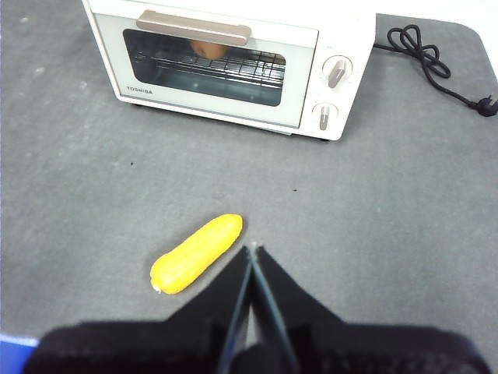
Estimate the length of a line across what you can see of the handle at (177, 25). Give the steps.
True size: about 13.1 cm
Edge pixels: (137, 19), (248, 37)
Apparent size = sqrt((248 - 137)^2 + (37 - 19)^2) = 112 px
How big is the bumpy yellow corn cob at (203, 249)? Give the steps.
True size: about 13.4 cm
Edge pixels: (153, 287), (242, 220)
Apparent size = sqrt((242 - 153)^2 + (287 - 220)^2) = 111 px
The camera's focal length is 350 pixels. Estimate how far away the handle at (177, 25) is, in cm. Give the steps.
Depth = focal length * true size / apparent size = 350 * 13.1 / 112 = 40.9 cm
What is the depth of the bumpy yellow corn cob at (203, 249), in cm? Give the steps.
Depth = focal length * true size / apparent size = 350 * 13.4 / 111 = 42.3 cm
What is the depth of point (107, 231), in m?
0.463
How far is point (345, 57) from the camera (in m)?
0.424
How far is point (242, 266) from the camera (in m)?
0.109
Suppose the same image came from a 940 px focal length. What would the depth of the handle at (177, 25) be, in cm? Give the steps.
Depth = focal length * true size / apparent size = 940 * 13.1 / 112 = 109.9 cm
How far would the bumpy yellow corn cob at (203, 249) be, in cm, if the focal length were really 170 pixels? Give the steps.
Depth = focal length * true size / apparent size = 170 * 13.4 / 111 = 20.5 cm
